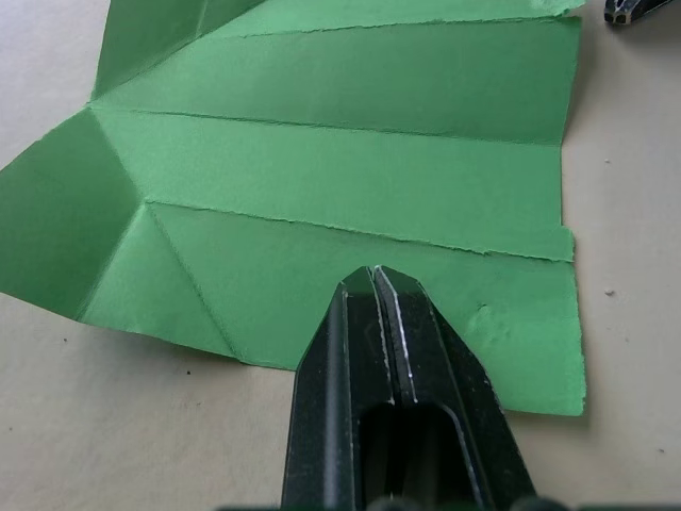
### Estimate the distance between the camera and pixel (x=238, y=253).
[A] 19.7 cm
[B] 3.5 cm
[C] 11.1 cm
[D] 6.2 cm
C

### How far off is pixel (x=50, y=114) from whoever took this picture?
[A] 20.9 cm
[B] 14.5 cm
B

### Work out how far pixel (x=247, y=258) is from the camera's viewpoint.
[A] 50.7 cm
[B] 23.6 cm
[C] 5.1 cm
[D] 11.0 cm
D

### Say the depth of pixel (x=530, y=208).
[A] 10.6 cm
[B] 21.6 cm
A

